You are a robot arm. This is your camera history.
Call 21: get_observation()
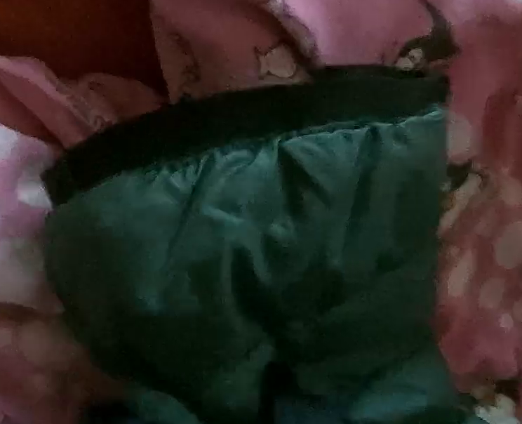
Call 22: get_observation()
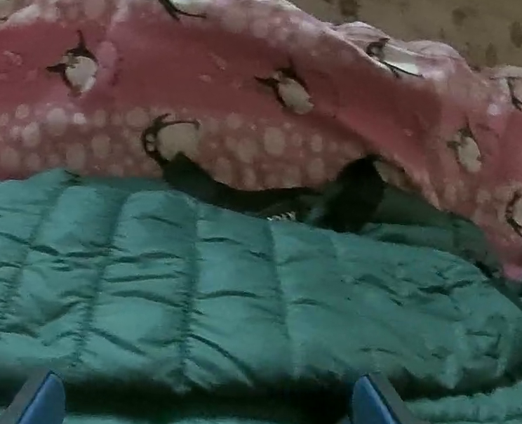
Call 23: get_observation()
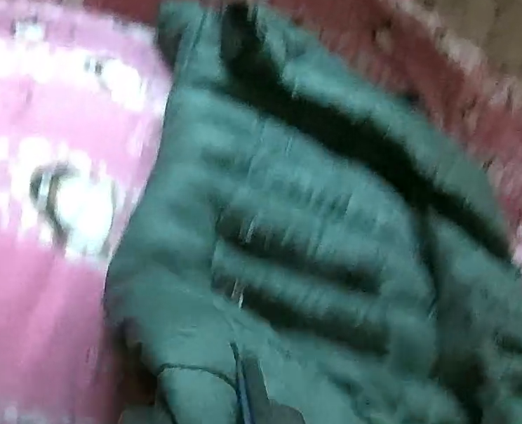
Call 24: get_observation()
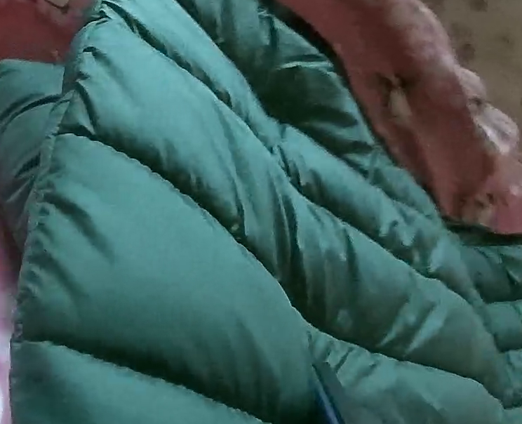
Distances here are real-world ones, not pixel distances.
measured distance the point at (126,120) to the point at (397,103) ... 0.311 metres
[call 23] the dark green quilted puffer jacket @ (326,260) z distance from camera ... 0.255 metres
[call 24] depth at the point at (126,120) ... 0.102 metres
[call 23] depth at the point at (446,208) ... 0.402 metres
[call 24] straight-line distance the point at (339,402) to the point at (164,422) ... 0.044 metres
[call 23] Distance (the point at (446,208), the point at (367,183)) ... 0.113 metres
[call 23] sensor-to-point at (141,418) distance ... 0.090 metres
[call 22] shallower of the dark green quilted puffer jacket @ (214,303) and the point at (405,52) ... the dark green quilted puffer jacket @ (214,303)
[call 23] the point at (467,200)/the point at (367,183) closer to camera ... the point at (367,183)
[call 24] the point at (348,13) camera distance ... 0.313 metres
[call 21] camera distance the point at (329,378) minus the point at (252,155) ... 0.022 metres
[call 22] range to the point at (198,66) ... 0.357 metres
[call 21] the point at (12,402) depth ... 0.088 metres
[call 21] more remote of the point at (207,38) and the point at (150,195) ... the point at (207,38)
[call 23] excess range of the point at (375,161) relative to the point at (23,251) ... 0.193 metres
